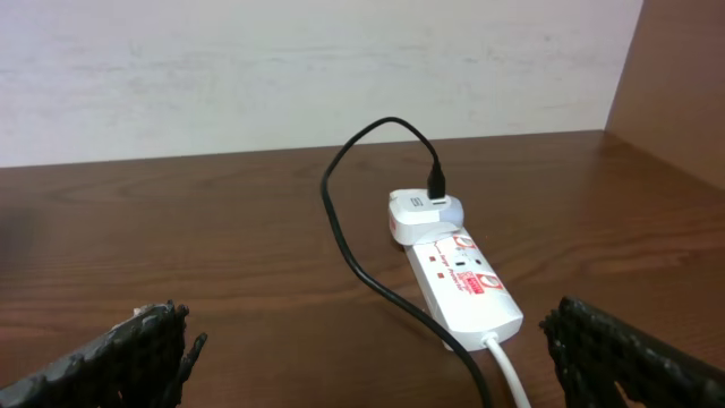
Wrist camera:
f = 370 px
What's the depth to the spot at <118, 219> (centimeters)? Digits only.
44.0
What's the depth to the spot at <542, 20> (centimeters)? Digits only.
57.1
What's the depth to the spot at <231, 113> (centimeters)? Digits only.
57.6
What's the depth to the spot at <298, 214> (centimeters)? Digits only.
44.4
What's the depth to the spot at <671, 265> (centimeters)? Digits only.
35.9
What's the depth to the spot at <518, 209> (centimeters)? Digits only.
44.9
